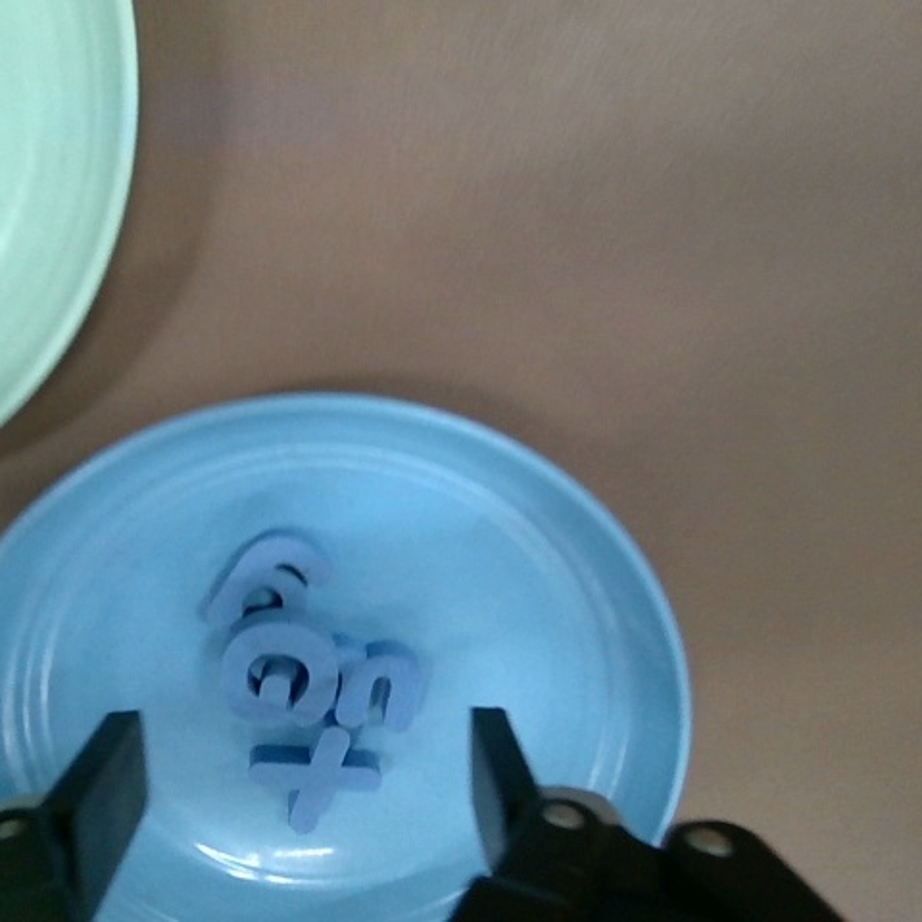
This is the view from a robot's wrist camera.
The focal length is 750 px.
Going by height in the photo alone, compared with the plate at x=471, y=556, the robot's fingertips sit lower.
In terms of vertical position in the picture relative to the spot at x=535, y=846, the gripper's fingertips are further up.
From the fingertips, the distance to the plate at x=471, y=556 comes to 6.6 centimetres.
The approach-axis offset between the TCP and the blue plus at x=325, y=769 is 4.1 centimetres.
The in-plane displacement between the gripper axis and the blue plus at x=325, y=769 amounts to 0.2 centimetres right and 3.1 centimetres down.
